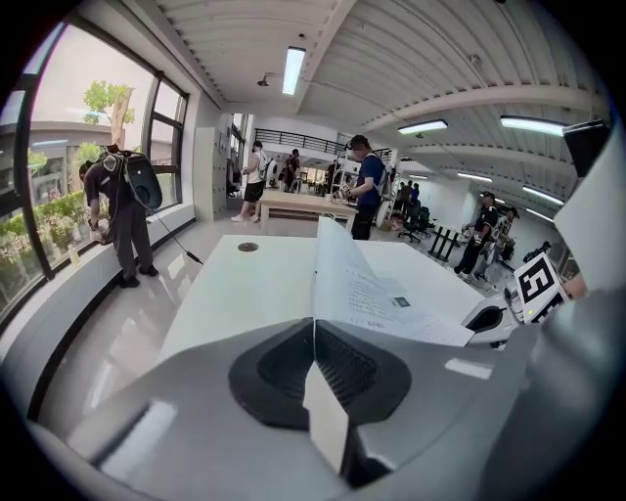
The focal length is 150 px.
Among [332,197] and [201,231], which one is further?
[201,231]

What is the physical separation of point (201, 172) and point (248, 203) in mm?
1175

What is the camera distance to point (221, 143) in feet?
8.081

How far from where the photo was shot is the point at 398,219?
173.74 inches

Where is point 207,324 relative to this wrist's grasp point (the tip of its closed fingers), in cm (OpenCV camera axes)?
(-16.2, 6.1, 6.6)

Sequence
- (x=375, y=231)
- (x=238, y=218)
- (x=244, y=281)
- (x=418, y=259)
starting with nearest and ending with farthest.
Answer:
(x=244, y=281) < (x=418, y=259) < (x=238, y=218) < (x=375, y=231)

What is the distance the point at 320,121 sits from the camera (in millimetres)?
3402

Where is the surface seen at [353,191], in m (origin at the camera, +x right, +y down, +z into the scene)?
(0.451, -0.604, 1.492)

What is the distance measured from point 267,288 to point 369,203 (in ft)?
4.983

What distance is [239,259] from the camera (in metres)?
0.342

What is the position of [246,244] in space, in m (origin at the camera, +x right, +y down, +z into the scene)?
(-0.196, -0.009, 0.422)

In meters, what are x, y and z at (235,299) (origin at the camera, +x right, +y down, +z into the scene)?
(-0.134, 0.092, 0.231)

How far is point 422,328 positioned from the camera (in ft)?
0.716

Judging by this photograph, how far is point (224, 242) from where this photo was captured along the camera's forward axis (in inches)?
16.06

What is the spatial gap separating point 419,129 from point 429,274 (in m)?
3.501

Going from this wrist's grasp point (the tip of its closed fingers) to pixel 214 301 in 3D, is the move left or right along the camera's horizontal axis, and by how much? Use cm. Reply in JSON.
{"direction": "left", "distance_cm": 17.4}

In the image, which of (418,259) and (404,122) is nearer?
(418,259)

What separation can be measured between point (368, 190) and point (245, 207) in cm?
247.9

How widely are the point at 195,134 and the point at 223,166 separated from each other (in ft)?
3.256

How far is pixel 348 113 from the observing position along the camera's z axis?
2.980 meters

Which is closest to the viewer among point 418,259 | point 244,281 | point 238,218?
point 244,281

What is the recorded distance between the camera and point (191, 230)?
7.563 ft

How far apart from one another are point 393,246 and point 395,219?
4622 millimetres

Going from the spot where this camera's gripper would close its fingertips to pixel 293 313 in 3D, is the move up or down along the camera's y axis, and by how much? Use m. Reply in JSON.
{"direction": "down", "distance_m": 0.056}

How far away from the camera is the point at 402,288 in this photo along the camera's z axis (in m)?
0.335

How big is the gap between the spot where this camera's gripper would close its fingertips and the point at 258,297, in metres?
0.174

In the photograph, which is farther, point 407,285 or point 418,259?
point 418,259
